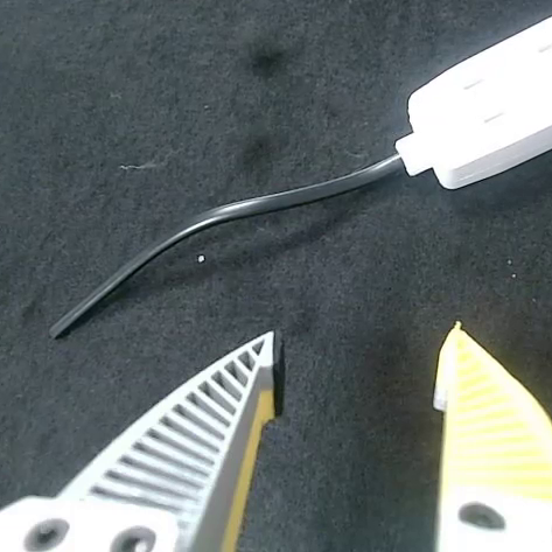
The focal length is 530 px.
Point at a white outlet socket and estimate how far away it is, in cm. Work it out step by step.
Location: (510, 98)
Endpoints: (475, 54), (528, 158)
Apparent size = sqrt((528 - 475)^2 + (158 - 54)^2) = 117 px
Real size ≈ 3.3 cm
Distance = focal length * real size / apparent size = 530 * 3.3 / 117 = 14.9 cm
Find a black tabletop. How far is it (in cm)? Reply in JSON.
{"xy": [84, 107], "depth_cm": 20.9}
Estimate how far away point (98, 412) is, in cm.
17.2
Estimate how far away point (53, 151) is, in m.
0.207
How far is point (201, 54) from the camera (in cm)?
20.3
